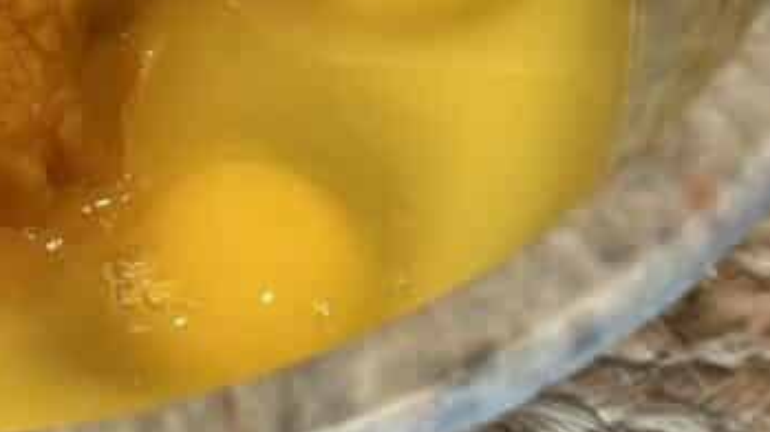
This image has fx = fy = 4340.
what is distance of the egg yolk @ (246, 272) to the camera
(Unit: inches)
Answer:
21.8 inches
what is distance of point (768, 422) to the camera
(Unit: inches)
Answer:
22.6 inches
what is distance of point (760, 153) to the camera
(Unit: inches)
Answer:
19.1 inches
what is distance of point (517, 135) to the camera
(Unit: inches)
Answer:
22.6 inches
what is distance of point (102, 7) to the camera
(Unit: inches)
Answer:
22.6 inches
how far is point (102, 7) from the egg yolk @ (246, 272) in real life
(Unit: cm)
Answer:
4.2 centimetres
